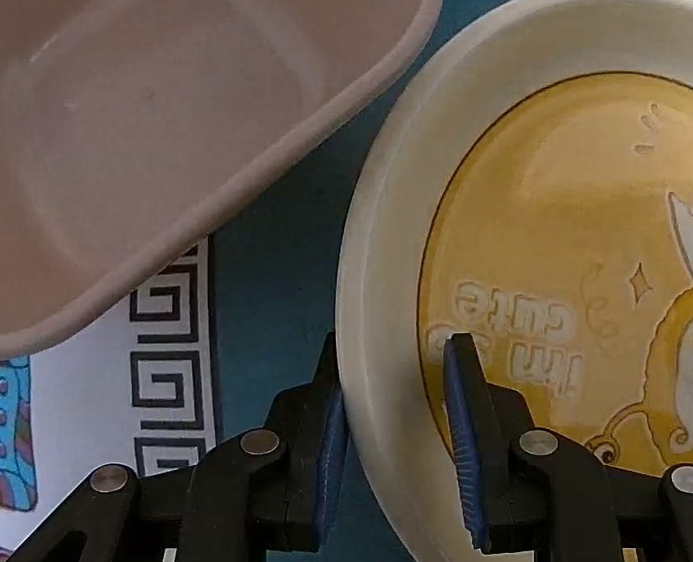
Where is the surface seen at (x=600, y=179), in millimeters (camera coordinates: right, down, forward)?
(72, -28, 126)

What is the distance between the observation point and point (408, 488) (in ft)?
0.306

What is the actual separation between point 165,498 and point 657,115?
161mm

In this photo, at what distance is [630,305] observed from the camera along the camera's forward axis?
0.122m

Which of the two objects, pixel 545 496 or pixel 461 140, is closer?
pixel 545 496

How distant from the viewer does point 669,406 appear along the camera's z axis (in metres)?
0.118

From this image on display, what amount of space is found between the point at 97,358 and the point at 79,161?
0.060 metres

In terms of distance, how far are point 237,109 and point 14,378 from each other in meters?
0.107

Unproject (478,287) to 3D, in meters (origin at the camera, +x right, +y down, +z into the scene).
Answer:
(0.033, 0.002, 0.121)

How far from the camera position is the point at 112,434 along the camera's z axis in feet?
0.408

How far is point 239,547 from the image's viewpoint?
0.189 feet

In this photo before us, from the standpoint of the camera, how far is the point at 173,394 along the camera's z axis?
0.127 metres

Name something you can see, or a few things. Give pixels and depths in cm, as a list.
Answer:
- empty pink basin [141, 90]: 14.0 cm
- yellow plate [614, 293]: 12.3 cm

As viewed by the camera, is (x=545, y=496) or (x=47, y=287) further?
(x=47, y=287)

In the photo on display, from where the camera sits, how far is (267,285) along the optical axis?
133mm

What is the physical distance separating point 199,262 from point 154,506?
0.077 m

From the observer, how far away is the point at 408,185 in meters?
0.108
